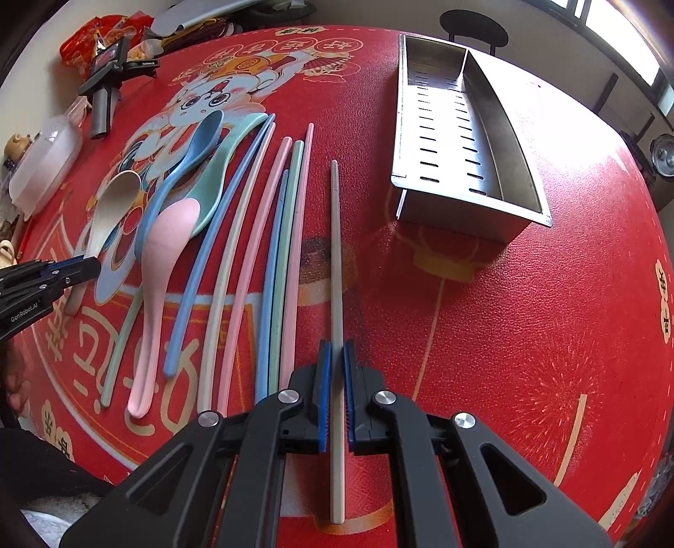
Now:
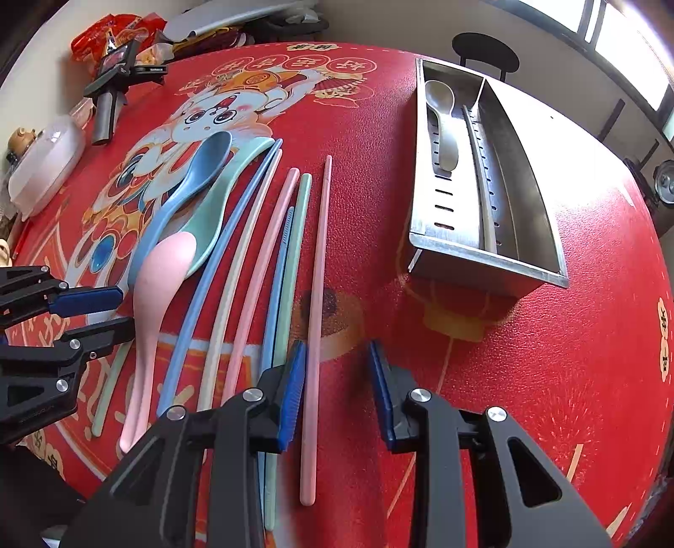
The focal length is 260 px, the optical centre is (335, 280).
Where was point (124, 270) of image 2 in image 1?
[131, 244]
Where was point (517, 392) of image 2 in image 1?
[513, 333]
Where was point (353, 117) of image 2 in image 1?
[341, 90]
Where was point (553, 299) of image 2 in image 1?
[543, 246]
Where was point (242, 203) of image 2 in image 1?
[240, 170]
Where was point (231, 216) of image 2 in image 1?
[231, 181]
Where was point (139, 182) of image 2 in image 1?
[141, 166]
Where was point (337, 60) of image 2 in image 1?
[324, 41]
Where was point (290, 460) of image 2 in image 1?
hidden
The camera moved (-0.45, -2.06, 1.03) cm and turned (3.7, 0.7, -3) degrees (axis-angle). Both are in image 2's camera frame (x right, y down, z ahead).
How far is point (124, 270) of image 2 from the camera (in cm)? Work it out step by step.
Same point in image 1: (131, 244)
Lens distortion: too large to triangulate
Depth by eye ≈ 15.6 cm
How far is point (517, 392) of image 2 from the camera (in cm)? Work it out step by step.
Same point in image 1: (513, 333)
Lens distortion: too large to triangulate
Depth by eye ≈ 11.6 cm
